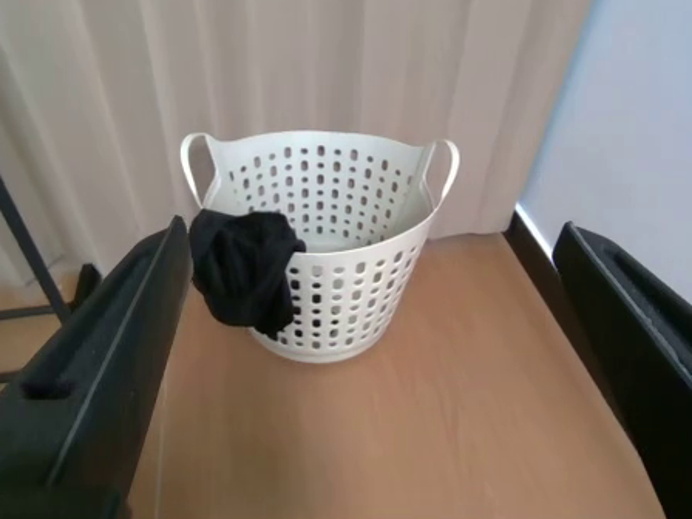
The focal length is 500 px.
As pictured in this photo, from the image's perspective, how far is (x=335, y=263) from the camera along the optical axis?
0.764 meters

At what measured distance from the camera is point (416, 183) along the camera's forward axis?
3.157 feet

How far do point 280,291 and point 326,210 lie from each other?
433 mm

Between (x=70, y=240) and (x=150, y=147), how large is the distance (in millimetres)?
310

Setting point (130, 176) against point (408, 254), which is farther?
point (130, 176)

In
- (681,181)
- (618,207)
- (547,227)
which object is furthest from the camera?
(547,227)

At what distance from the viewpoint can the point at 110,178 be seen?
1.012 metres

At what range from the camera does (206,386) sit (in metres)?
0.955

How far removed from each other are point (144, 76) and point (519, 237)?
905 millimetres

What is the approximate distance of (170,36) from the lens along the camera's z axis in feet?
2.678

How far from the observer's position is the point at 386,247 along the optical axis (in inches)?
30.28

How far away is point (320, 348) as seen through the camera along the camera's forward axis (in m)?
0.938

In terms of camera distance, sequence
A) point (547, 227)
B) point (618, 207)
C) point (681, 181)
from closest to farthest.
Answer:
point (681, 181), point (618, 207), point (547, 227)

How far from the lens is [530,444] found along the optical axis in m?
0.900

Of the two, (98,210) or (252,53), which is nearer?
(252,53)

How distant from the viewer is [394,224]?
3.466ft

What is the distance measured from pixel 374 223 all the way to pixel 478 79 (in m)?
0.356

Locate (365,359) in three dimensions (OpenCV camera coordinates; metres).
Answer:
(0.039, 0.202, 1.019)

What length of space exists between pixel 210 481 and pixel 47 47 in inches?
30.06

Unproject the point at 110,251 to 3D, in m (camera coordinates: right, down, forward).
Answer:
(-0.518, -0.018, 1.092)

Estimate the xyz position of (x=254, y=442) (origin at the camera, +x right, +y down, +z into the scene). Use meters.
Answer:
(-0.162, 0.324, 0.880)

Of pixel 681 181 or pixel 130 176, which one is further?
pixel 130 176

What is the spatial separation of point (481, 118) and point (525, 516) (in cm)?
73.9
